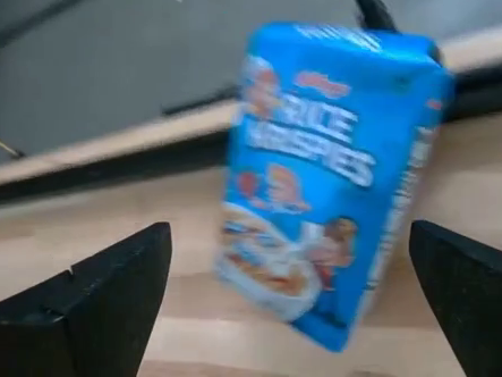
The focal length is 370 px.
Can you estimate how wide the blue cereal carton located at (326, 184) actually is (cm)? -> ~8.2 centimetres.
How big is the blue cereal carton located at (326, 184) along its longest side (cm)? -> ~12.7 centimetres.
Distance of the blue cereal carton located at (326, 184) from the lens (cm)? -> ~14.8 centimetres.
